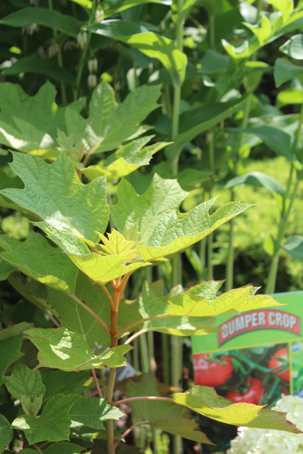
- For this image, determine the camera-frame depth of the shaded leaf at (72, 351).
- It's roughly 529 mm from the lens.
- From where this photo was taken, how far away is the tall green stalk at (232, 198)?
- Its depth is about 957 mm.
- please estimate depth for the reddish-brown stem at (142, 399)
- That's 624 mm.
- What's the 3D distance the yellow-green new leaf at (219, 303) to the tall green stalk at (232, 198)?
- They're about 445 mm apart.
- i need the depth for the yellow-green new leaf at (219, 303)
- About 536 mm from the camera.
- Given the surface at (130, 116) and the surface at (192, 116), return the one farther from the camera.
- The surface at (192, 116) is more distant.
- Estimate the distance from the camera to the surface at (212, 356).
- I'd say 796 mm.
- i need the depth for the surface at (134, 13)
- The depth is 829 mm.
